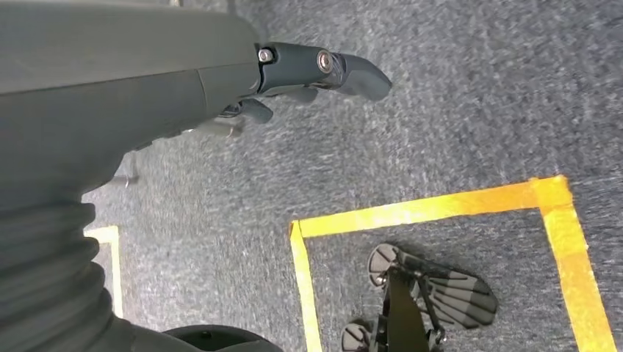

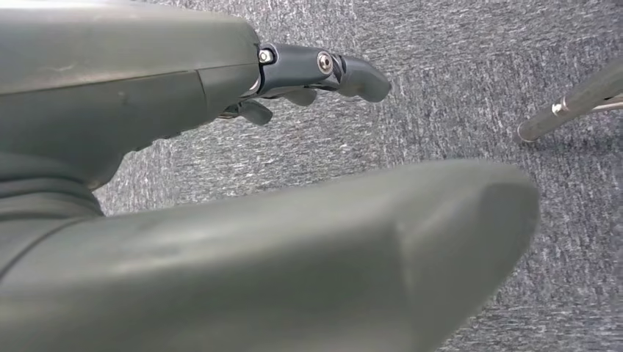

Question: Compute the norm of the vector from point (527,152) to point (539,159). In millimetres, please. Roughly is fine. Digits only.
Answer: 22

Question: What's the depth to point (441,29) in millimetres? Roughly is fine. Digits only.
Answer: 588

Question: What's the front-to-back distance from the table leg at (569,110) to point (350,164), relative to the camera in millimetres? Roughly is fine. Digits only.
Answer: 175

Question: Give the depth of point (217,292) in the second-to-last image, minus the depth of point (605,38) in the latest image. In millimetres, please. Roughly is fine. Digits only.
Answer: 231

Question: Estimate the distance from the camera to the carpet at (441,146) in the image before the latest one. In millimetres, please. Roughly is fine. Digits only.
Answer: 484

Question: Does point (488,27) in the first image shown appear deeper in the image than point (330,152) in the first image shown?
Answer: no

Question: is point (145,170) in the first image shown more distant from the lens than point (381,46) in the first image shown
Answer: yes

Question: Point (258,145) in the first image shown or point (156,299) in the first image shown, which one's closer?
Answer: point (258,145) in the first image shown

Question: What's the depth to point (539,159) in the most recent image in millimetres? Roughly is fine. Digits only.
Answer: 523

